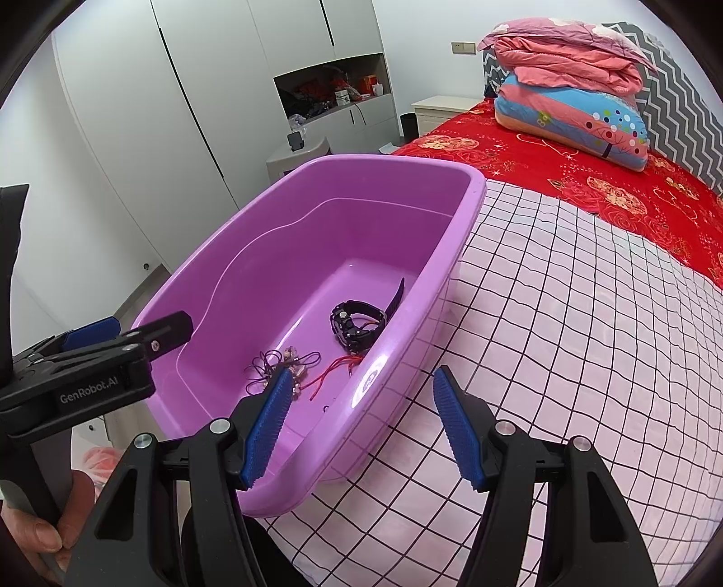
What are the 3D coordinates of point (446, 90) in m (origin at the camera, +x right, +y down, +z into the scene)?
(0.609, -1.598, 1.504)

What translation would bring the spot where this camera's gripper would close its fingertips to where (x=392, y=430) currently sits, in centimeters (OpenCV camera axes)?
(3.2, 10.1, 15.9)

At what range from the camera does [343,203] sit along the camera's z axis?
0.391 metres

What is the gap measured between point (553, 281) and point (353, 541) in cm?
44.9

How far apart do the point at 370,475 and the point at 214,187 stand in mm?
1490

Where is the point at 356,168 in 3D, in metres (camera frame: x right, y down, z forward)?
(-0.010, -0.186, 0.336)

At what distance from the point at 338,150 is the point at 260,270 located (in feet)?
5.654

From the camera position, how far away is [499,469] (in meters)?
0.064

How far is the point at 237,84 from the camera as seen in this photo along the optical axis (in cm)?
97.5

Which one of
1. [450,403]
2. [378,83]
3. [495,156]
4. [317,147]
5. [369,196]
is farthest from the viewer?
[378,83]

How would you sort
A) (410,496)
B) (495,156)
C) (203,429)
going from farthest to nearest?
1. (495,156)
2. (410,496)
3. (203,429)

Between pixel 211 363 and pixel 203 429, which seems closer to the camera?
pixel 203 429

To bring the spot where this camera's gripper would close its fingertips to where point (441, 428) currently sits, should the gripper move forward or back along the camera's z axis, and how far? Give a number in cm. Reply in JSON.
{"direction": "forward", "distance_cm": 15.0}

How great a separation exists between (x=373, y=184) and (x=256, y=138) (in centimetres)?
133.2

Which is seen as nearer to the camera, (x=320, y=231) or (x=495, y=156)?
(x=320, y=231)

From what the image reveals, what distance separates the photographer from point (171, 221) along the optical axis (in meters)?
1.122

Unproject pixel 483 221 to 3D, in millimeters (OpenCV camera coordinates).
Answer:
(229, -165, 477)

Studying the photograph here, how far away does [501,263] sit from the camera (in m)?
0.402

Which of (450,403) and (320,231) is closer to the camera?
(450,403)

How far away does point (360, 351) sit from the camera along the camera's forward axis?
35.3 centimetres

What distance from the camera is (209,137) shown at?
1046 millimetres

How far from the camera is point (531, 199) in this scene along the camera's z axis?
50.2cm

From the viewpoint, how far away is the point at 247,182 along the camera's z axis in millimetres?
1349

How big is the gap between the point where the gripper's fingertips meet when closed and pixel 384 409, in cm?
12.4

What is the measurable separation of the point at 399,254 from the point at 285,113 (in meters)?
1.638

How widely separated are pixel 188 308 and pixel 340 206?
257 mm

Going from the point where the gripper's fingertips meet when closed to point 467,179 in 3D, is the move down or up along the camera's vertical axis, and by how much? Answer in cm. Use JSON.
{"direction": "up", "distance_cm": 17.0}
